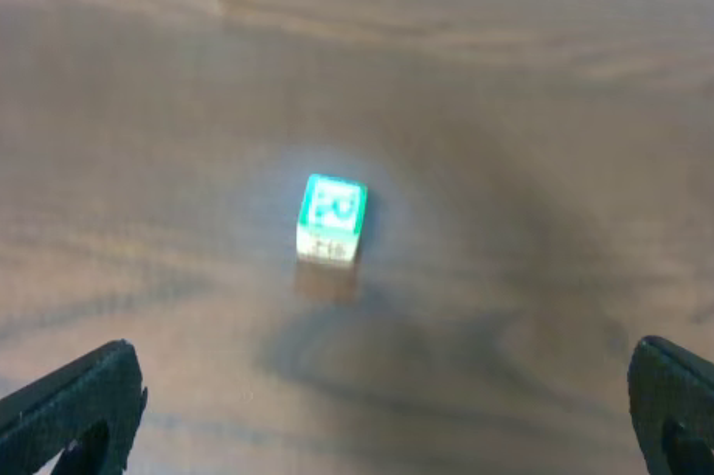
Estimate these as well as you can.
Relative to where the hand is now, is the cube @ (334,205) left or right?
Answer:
Left.
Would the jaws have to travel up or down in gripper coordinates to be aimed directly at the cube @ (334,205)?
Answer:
Down.
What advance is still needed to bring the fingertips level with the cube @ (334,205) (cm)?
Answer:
Approximately 15.0 centimeters.
